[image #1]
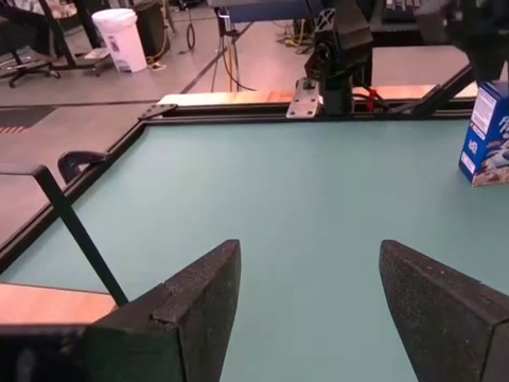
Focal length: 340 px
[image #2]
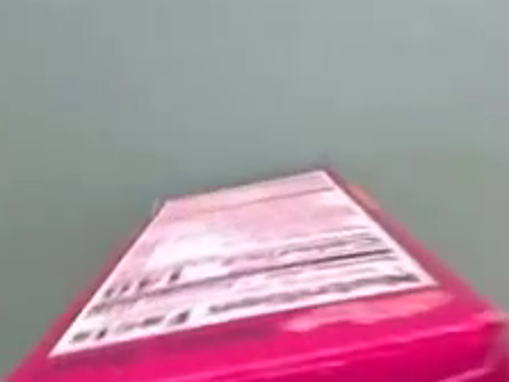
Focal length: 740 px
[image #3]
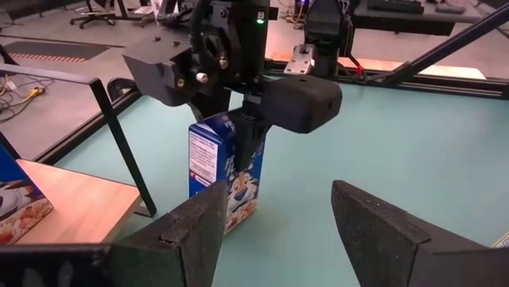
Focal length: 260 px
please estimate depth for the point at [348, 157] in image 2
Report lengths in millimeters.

169 millimeters.

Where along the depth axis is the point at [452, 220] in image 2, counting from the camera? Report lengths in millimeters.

170 millimeters.

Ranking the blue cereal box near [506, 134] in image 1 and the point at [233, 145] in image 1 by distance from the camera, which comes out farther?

The point at [233, 145] in image 1.

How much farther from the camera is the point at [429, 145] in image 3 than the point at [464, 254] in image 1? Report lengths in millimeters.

68 millimeters.

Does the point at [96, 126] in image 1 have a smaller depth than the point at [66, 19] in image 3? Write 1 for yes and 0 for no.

1

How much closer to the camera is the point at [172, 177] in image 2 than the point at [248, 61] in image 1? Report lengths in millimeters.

3502 millimeters.

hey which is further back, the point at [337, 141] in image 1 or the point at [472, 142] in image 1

The point at [337, 141] in image 1.

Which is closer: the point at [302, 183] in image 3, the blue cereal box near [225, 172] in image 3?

The blue cereal box near [225, 172] in image 3.

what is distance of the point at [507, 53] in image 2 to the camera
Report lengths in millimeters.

164 millimeters.

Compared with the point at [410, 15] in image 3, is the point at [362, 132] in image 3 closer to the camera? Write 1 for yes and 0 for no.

1

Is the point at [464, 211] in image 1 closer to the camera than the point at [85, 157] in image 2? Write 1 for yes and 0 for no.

0

